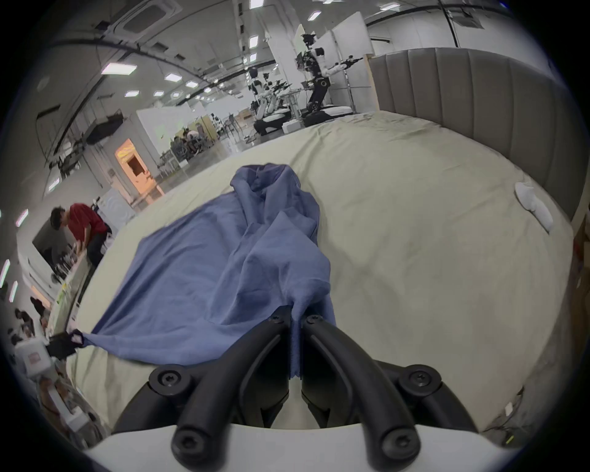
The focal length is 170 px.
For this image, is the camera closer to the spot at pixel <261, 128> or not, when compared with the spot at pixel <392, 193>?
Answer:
No.
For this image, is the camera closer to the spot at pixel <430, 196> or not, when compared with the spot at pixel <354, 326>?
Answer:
No.
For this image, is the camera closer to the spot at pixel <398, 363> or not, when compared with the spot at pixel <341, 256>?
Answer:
Yes.
